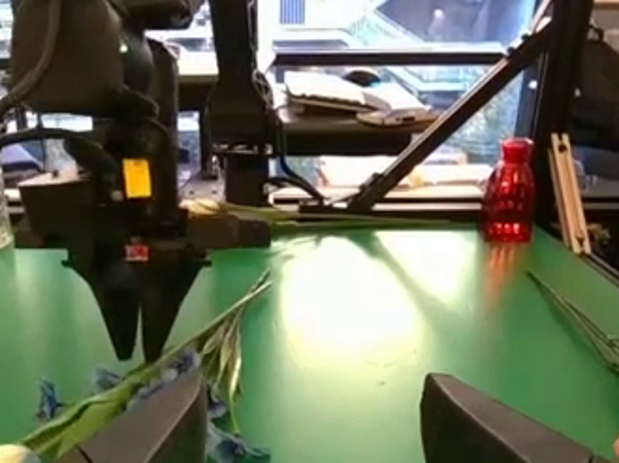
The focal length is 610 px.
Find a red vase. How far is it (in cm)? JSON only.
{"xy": [510, 183], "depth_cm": 70.4}
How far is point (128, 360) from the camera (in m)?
0.458
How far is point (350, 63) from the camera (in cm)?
349.4
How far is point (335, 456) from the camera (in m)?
0.360
